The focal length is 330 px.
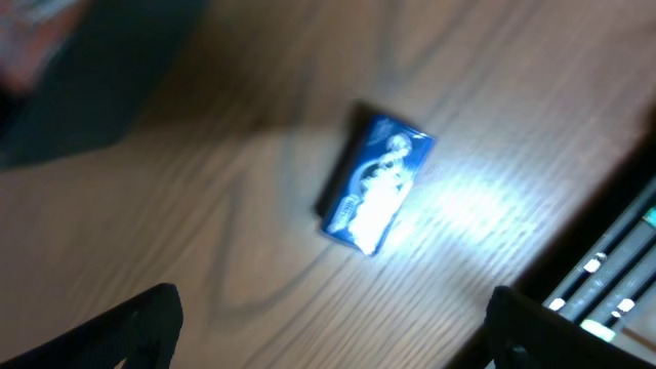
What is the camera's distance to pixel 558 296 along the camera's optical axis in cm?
21.5

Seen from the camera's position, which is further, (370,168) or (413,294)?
(413,294)

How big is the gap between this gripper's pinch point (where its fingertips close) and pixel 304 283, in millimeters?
139

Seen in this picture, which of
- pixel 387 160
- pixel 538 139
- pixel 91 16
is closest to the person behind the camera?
pixel 91 16

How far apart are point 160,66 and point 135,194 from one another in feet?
0.268

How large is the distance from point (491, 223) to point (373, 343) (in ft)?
0.394

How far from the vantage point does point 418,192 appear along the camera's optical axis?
21.3 centimetres

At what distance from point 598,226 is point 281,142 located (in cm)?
21.0

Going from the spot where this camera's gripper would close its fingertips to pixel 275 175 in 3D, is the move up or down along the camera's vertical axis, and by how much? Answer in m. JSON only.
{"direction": "up", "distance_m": 0.039}

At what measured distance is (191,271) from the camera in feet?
0.735

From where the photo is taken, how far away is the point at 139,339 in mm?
78

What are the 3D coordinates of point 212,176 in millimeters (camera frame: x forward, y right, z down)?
(208, -73, -5)

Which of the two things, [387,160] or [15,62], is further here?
[387,160]

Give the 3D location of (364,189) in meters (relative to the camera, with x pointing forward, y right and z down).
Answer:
(0.187, 0.019, 0.003)

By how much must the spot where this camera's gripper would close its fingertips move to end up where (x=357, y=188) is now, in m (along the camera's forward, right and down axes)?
(0.092, 0.016, -0.031)

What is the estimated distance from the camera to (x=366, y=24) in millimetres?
187

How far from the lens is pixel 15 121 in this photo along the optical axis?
0.118 m

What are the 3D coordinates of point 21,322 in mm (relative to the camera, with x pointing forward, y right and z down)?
(231, -217, 97)

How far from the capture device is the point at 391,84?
196mm

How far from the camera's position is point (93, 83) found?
0.459 ft

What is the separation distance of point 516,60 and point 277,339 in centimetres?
24.1

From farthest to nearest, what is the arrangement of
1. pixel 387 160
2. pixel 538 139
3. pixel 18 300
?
pixel 18 300, pixel 538 139, pixel 387 160

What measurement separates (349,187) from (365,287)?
0.084 m

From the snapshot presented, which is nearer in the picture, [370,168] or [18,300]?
[370,168]

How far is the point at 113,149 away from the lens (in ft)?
0.662

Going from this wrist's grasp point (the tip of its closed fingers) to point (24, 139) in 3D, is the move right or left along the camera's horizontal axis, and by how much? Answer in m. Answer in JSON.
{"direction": "left", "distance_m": 0.114}

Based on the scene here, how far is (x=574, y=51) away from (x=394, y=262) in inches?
6.62
